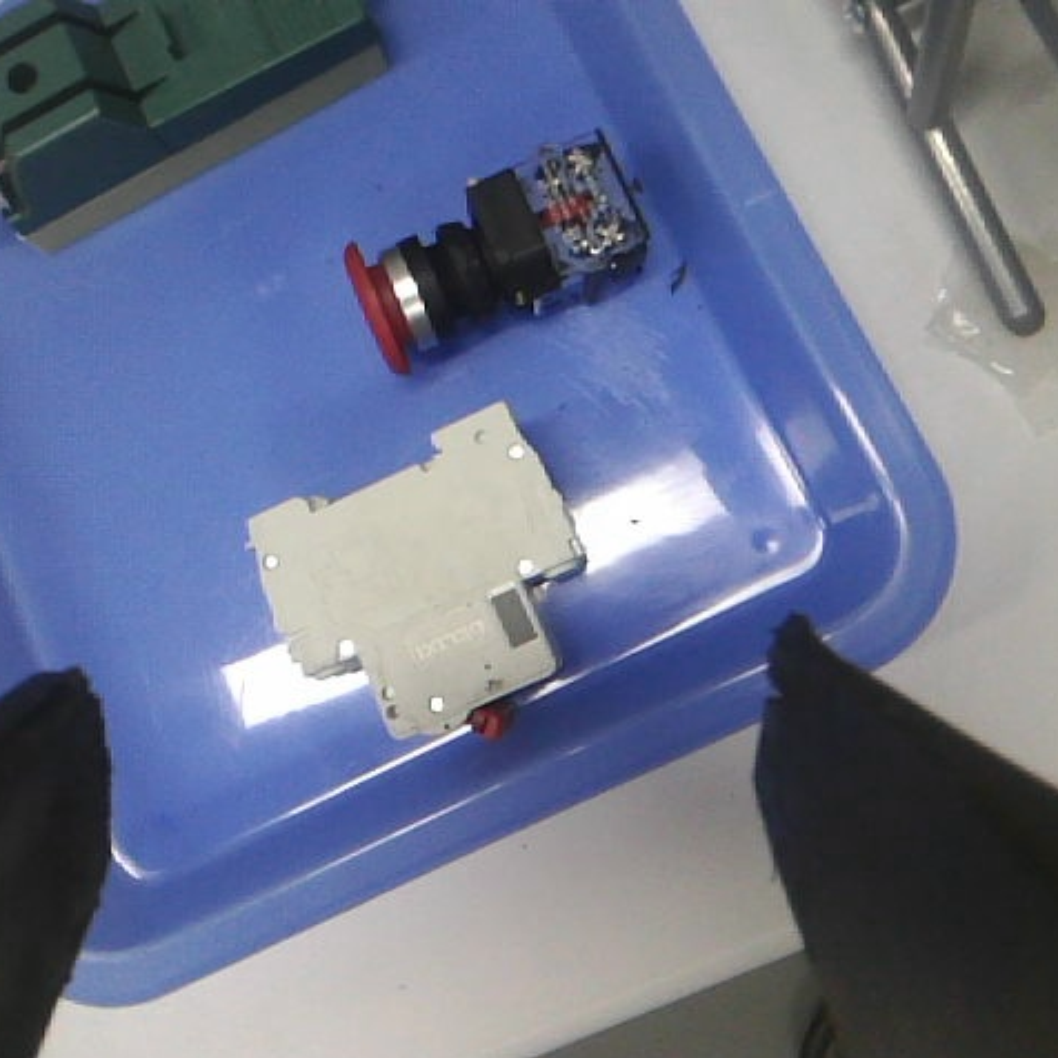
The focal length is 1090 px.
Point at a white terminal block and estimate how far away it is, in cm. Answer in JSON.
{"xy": [414, 574], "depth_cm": 26.5}
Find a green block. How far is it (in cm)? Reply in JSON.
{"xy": [145, 92], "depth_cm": 29.9}
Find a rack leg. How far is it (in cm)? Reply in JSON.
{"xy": [965, 181], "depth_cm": 27.7}
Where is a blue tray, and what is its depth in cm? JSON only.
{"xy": [78, 536], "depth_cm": 32.0}
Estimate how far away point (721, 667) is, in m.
0.267
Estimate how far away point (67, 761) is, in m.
0.100
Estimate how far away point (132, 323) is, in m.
0.325
